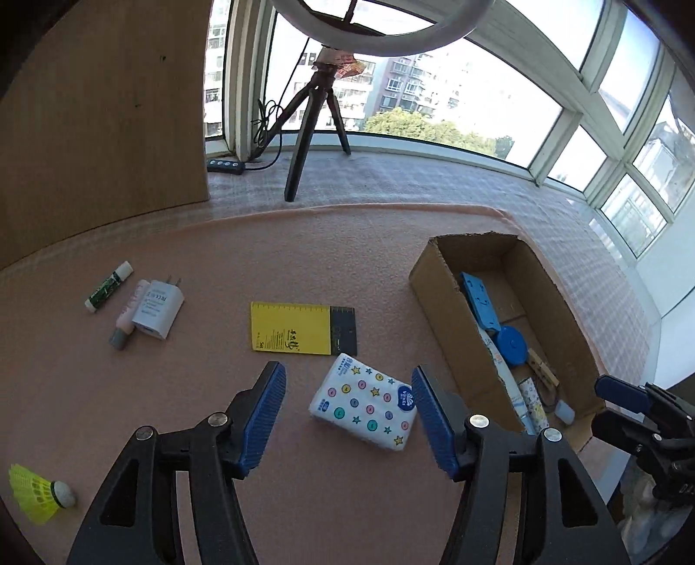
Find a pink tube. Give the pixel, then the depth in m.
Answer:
(128,320), 0.182 m

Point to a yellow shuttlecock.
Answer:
(37, 498)

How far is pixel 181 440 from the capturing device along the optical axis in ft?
0.21

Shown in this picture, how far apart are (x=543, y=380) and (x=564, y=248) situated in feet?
1.44

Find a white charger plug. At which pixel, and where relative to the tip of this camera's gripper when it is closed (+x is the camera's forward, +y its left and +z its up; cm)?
(159,309), offset (6.1, 16.6, 2.4)

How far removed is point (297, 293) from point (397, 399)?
13.7 centimetres

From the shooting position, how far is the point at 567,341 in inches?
9.81

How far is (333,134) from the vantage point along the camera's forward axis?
452 millimetres

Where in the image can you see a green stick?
(109, 287)

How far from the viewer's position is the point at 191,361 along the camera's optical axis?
0.20 metres

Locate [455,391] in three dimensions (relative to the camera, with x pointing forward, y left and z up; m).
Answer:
(0.232, -0.103, -0.091)

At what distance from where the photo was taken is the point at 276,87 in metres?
0.31

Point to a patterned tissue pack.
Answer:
[367,402]

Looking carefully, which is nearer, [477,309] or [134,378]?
[134,378]

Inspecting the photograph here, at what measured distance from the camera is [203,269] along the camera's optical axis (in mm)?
249

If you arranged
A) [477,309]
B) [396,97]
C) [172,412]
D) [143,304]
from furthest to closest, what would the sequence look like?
[396,97] > [477,309] > [143,304] > [172,412]

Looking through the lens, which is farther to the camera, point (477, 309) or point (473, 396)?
point (477, 309)

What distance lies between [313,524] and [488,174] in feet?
2.55

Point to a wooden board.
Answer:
[100, 122]

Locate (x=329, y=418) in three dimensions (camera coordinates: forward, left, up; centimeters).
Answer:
(17.3, 1.4, -8.5)

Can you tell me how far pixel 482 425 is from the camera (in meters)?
0.07

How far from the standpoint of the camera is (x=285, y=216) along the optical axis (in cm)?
31.5

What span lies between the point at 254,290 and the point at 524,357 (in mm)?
301
